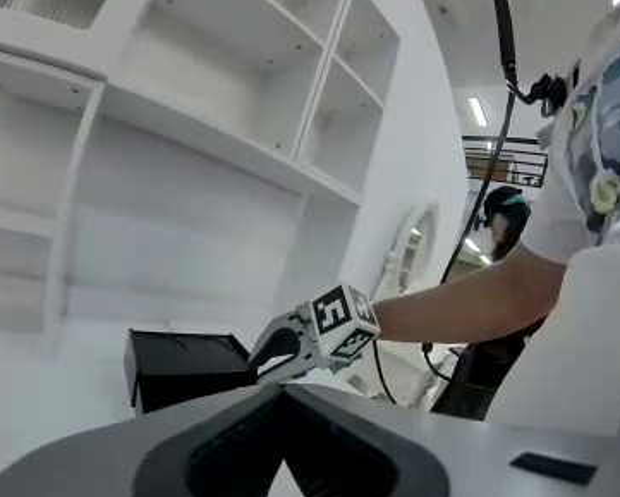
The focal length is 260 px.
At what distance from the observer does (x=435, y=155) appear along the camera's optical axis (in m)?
1.655

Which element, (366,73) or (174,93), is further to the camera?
(366,73)

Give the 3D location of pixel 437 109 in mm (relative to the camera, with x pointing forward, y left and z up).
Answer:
(1566, -866, 936)

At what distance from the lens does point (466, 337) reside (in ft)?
1.101

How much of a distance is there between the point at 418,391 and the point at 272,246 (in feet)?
3.090

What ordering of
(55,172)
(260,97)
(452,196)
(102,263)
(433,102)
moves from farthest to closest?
(452,196) > (433,102) > (260,97) > (102,263) > (55,172)

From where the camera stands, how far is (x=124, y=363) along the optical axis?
0.405 m

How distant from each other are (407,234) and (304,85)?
111.3cm

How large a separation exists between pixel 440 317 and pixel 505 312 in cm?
9.1

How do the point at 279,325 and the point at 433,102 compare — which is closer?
the point at 279,325

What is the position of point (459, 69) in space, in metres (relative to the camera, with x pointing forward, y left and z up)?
(3.811, -2.690, 3.157)

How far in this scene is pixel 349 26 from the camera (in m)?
0.752

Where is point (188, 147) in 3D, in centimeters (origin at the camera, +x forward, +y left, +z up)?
(61.3, 31.6, 27.0)

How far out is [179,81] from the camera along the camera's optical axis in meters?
0.543

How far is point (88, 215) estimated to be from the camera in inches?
19.10

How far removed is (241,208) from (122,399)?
1.915ft

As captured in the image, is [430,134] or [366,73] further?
[430,134]

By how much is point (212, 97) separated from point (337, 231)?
0.534 meters

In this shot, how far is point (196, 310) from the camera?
2.366 feet

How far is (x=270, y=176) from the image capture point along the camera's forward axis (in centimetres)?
74.6

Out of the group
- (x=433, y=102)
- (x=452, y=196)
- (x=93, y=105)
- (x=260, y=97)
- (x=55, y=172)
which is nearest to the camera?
(x=93, y=105)

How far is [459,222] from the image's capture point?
2.356m

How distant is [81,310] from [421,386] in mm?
1331
